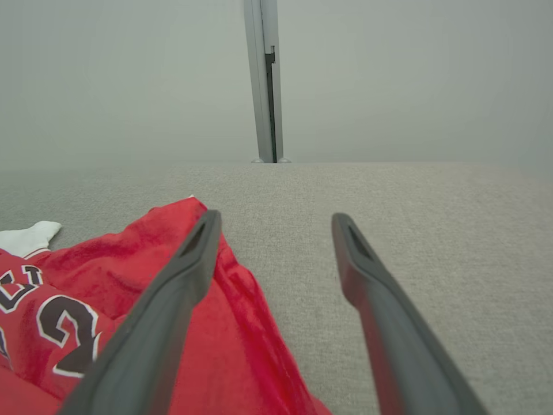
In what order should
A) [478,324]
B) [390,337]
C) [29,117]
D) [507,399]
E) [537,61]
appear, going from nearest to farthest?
[390,337] < [507,399] < [478,324] < [537,61] < [29,117]

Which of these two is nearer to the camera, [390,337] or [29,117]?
[390,337]

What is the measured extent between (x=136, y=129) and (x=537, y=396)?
2.706ft

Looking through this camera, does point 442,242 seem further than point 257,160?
No

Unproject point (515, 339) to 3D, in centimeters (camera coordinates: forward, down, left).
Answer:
(17.4, 8.5, -15.4)

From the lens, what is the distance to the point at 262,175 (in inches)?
15.13

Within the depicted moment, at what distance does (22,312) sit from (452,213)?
363 mm

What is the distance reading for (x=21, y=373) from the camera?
6.35 inches

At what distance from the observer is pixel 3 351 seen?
16.6 centimetres

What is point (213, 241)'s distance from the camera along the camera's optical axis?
94 millimetres

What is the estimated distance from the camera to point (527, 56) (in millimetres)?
521

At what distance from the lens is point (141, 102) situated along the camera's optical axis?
26.68 inches

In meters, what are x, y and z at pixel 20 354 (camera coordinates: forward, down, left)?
(0.164, 0.089, 0.155)

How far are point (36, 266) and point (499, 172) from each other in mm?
529

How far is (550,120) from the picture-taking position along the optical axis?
0.576 m

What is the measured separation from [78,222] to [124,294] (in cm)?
16.6

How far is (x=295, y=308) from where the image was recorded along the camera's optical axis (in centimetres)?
20.2

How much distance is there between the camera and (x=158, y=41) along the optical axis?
0.599 meters

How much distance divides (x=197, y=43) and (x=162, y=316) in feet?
2.176

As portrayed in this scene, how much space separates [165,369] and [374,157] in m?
0.693

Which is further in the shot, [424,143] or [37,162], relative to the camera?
[37,162]

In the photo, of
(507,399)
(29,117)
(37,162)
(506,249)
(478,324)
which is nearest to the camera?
(507,399)

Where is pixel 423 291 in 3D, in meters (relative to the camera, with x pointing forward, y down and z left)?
(0.208, 0.062, -0.110)
